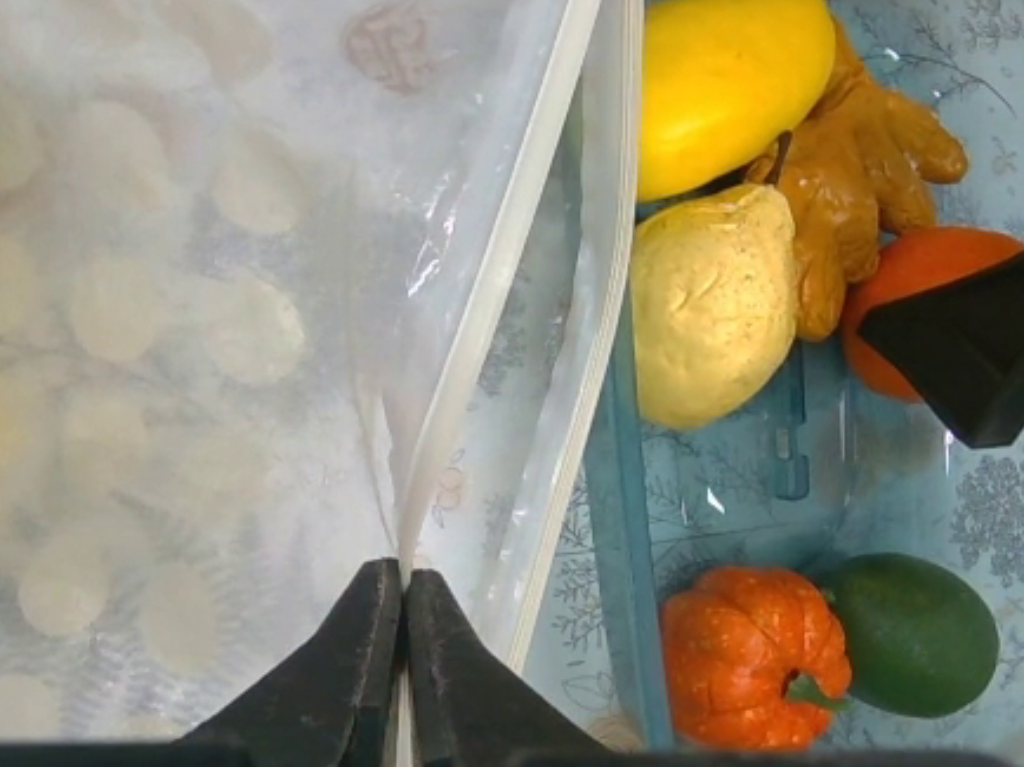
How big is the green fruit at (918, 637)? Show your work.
Actual span ≈ 6.9 cm
Opposite edges: (895, 554), (940, 715)
Apparent span = √((940 − 895)² + (715 − 554)²) = 167 px
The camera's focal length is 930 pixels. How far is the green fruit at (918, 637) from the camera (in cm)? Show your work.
Distance from the camera = focal length × actual span / apparent span = 930 × 6.9 / 167 = 38.4 cm
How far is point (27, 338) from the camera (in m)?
0.29
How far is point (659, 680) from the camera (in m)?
0.32
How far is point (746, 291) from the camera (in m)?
0.30
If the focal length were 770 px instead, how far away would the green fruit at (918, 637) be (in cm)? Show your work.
Distance from the camera = focal length × actual span / apparent span = 770 × 6.9 / 167 = 31.8 cm
